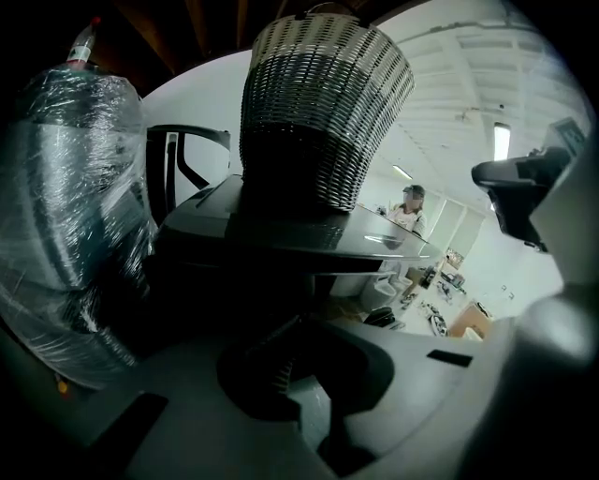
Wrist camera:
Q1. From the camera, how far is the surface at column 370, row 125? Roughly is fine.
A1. 23 centimetres

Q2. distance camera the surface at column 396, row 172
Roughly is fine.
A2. 423 centimetres

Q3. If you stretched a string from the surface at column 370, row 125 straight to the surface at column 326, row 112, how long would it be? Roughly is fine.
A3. 11 centimetres

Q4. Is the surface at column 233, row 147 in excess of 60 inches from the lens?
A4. no

